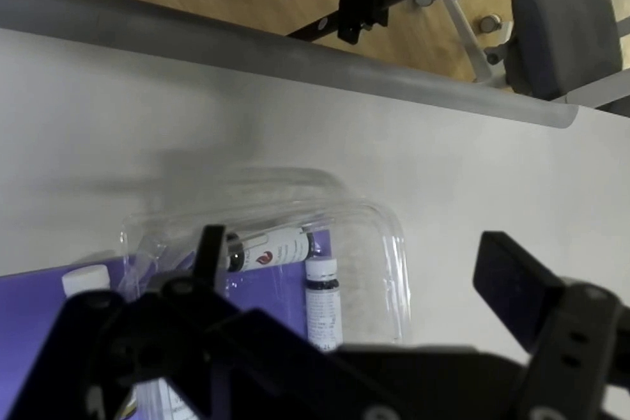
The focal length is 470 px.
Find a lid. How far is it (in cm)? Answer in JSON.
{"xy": [89, 278], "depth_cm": 23.4}
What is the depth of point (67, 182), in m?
0.25
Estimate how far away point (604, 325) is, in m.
0.10
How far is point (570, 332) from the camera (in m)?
0.09
